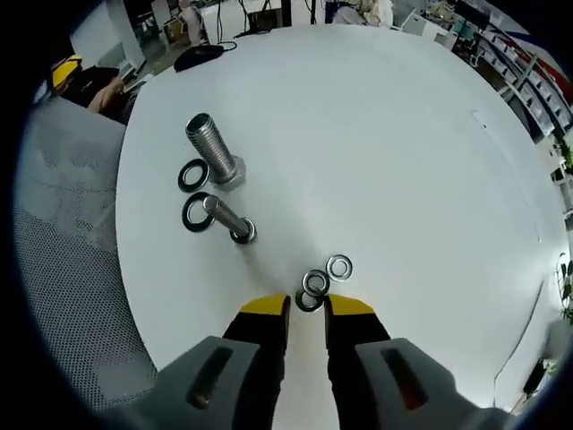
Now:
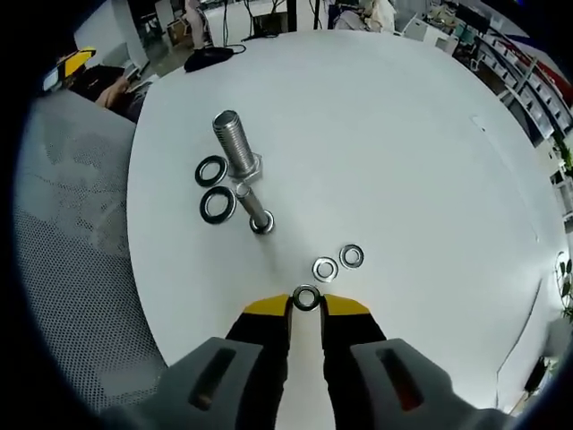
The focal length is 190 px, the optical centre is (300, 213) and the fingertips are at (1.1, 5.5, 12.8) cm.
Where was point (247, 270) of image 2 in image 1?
[229, 280]
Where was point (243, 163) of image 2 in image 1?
[224, 167]
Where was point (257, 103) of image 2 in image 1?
[245, 101]
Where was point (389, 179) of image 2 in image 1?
[385, 180]
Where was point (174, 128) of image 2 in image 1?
[161, 130]
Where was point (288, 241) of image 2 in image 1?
[272, 248]
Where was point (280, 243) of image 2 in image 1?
[263, 251]
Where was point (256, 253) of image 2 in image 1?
[237, 263]
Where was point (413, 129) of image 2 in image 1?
[411, 126]
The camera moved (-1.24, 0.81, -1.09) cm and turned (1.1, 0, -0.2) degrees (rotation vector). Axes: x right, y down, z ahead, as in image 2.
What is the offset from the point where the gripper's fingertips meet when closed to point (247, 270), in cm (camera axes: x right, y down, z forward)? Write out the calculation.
Same point in image 1: (229, 280)
Lens distortion: too large to triangulate
Depth by eye ≈ 13.6 cm
Right of the camera ≈ -4.1 cm
Down from the camera ≈ 4.4 cm
From the fingertips = (right, down, depth) - fingertips = (-4.1, 4.4, 13.6) - (1.1, 5.5, 12.8) = (-5.2, -1.1, 0.8) cm
Between the fingers? no
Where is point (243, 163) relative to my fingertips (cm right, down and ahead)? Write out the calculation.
Same point in image 1: (224, 167)
Lens distortion: too large to triangulate
Depth by eye ≈ 14.1 cm
Right of the camera ≈ -4.5 cm
Down from the camera ≈ -4.0 cm
From the fingertips = (right, down, depth) - fingertips = (-4.5, -4.0, 14.1) - (1.1, 5.5, 12.8) = (-5.6, -9.5, 1.3) cm
Between the fingers? no
